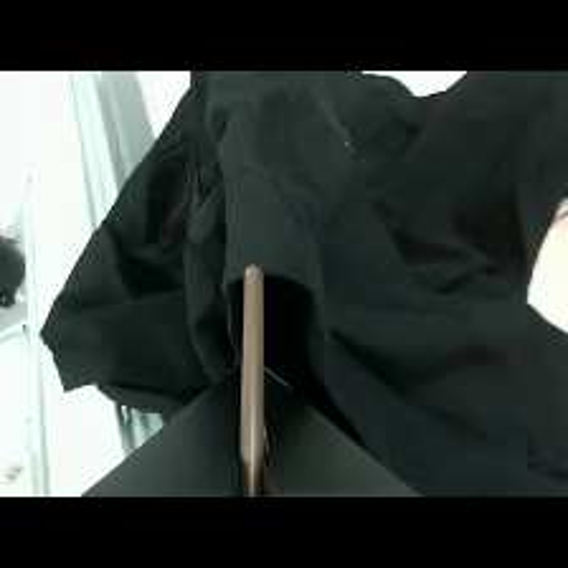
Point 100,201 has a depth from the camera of 762mm.
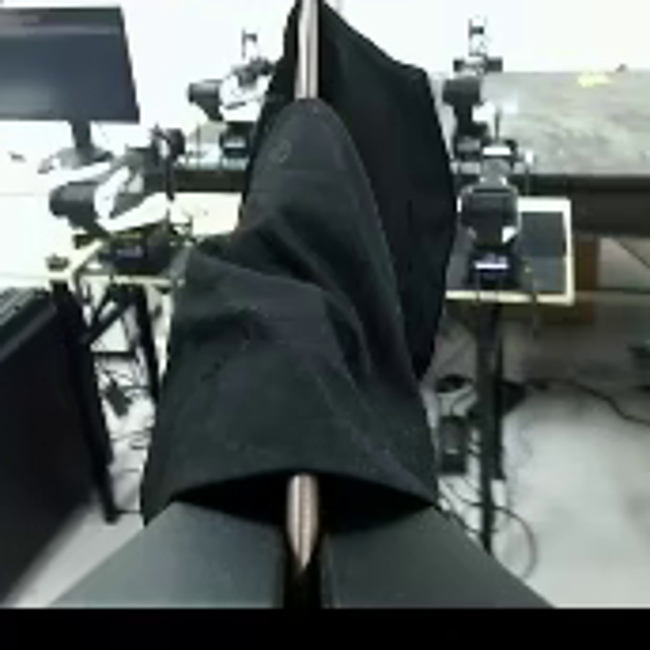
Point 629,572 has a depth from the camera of 2319mm.
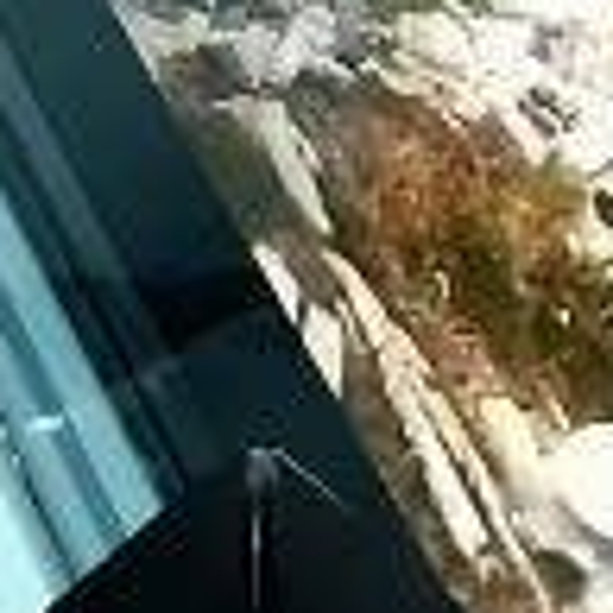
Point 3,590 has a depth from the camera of 488mm.
